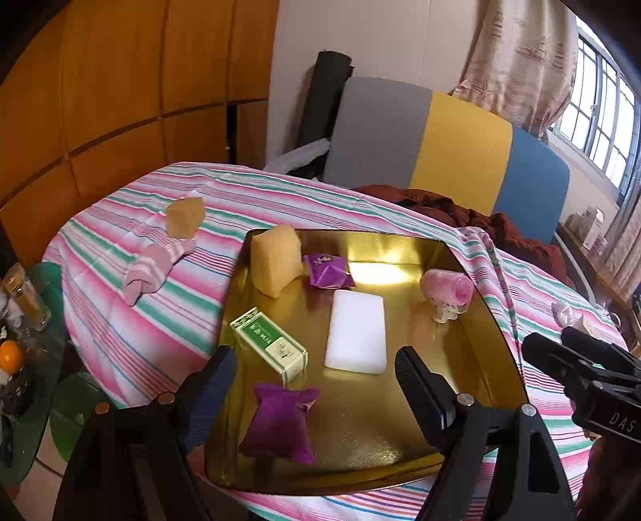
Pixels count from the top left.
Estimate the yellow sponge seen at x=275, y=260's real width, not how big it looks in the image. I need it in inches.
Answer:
Roughly 2.4 inches
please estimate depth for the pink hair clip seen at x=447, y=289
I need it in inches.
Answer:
Roughly 9.6 inches
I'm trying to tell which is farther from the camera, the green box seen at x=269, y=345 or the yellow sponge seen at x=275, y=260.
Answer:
The yellow sponge
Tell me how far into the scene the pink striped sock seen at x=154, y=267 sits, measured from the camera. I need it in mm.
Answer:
Roughly 259 millimetres
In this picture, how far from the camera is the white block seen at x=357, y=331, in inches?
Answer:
Roughly 9.2 inches
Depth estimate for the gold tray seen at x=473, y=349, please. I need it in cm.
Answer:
Roughly 24.3 centimetres
